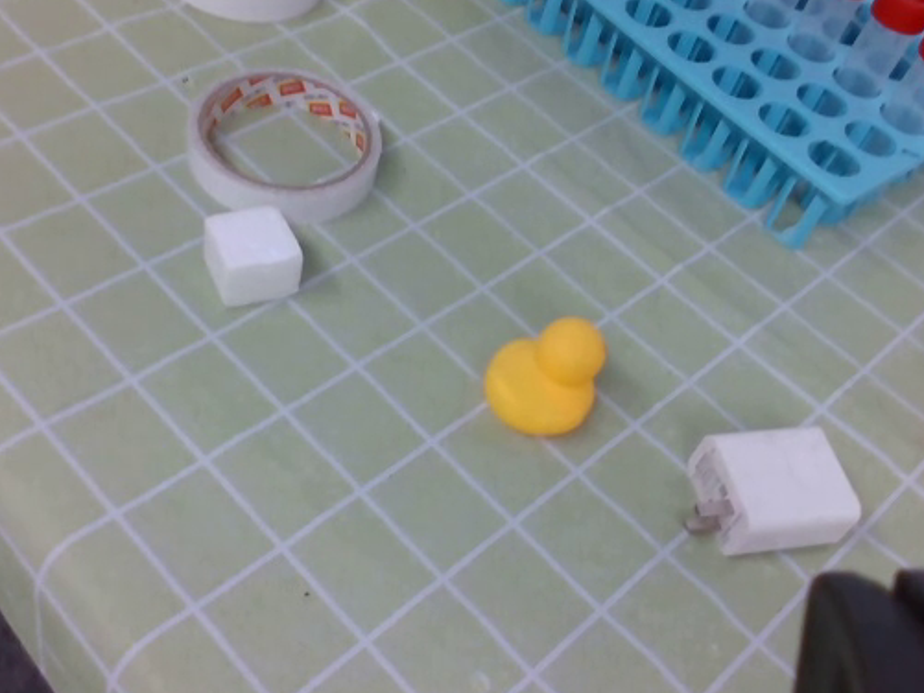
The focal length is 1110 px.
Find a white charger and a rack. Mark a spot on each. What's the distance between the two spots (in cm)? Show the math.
White charger: pixel (773, 489), depth ≈ 44.8 cm
Rack: pixel (720, 129), depth ≈ 58.8 cm
Difference across the image ≈ 17.2 cm
Depth difference = 58.8 - 44.8 = 14.0 cm
Total distance = √(difference across the image² + depth difference²) = √(17.2² + 14.0²) = 22.2 cm
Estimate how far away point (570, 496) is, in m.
0.460
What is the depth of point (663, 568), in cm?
44.8
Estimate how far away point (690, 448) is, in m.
0.488
